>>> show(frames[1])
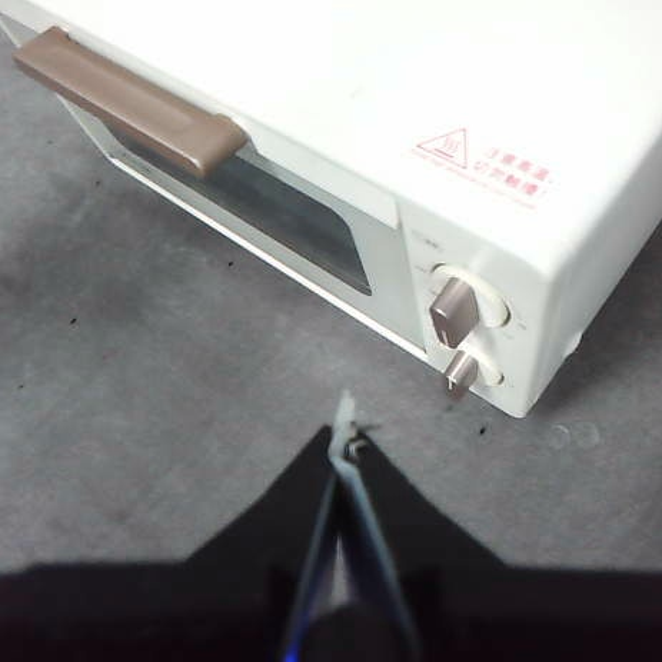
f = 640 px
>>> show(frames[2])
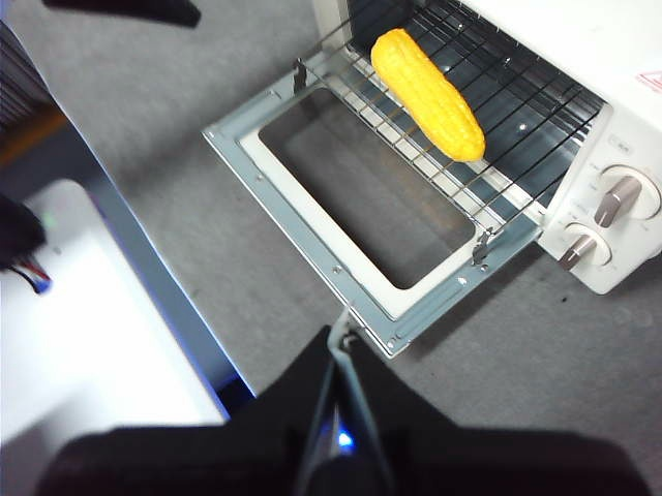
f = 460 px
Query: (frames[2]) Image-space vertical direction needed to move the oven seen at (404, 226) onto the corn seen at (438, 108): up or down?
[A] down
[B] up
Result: B
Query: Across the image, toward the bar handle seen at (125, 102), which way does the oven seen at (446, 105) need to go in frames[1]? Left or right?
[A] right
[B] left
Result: B
